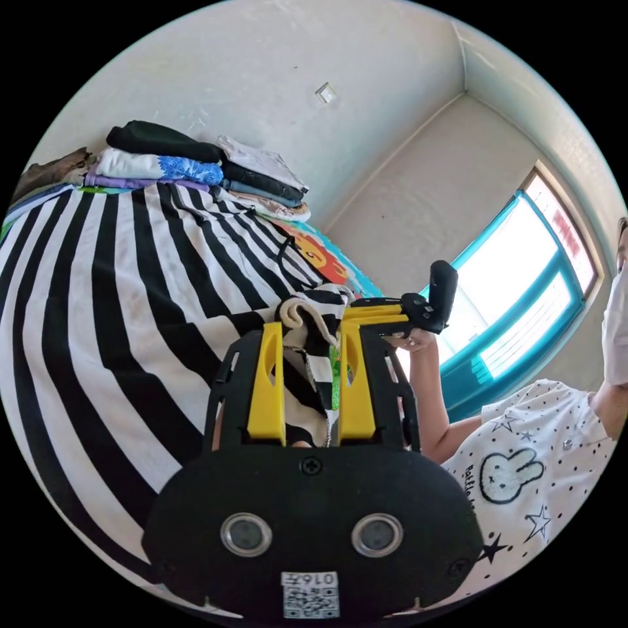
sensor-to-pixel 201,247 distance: 34.0 cm
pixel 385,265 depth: 200.3 cm
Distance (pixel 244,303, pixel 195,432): 22.6 cm
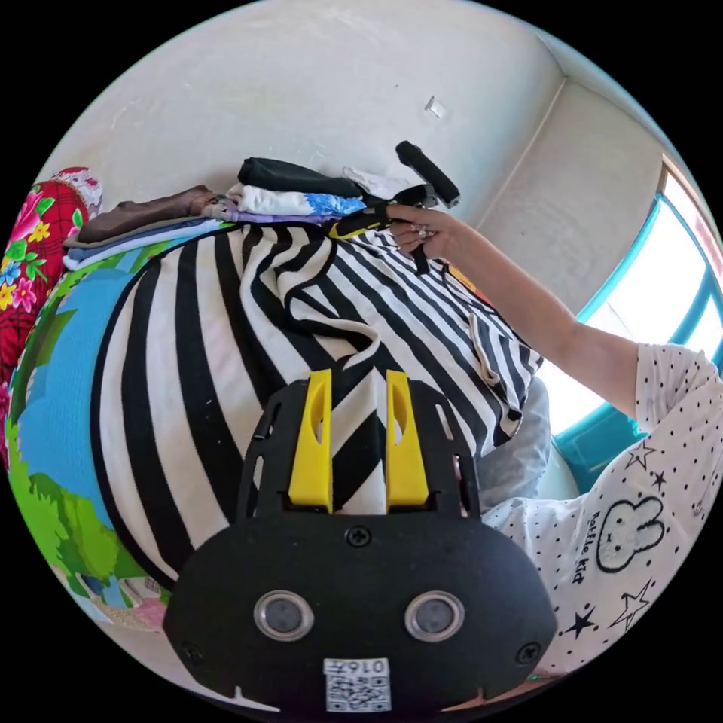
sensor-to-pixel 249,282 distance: 32.8 cm
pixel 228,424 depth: 19.0 cm
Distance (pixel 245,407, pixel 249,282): 24.2 cm
